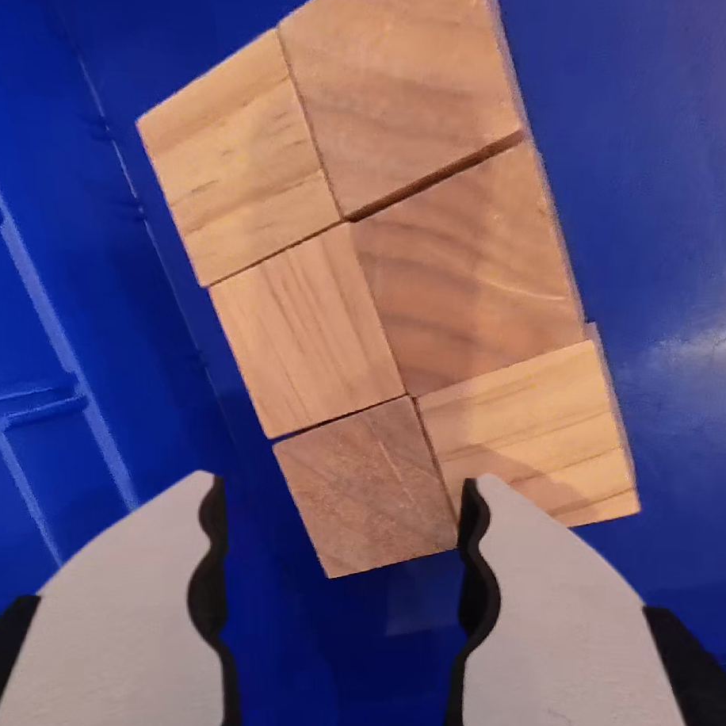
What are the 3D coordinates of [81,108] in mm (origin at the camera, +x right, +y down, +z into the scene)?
(-79, -66, 201)

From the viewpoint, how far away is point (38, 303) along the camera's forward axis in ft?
0.538

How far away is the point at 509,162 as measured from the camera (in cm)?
13.5

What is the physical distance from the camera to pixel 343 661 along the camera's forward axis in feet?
0.670

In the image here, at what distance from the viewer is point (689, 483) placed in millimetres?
164

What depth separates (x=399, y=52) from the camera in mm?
140

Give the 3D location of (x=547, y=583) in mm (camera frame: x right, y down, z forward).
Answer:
(28, 34, 92)

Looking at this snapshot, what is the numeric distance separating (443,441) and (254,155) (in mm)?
74

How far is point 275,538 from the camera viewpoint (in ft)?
0.676

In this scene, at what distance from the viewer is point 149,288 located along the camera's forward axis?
7.80 inches

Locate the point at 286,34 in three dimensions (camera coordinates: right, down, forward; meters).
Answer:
(-0.015, -0.061, 0.147)

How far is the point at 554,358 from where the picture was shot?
135mm

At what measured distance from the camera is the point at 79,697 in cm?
6.8
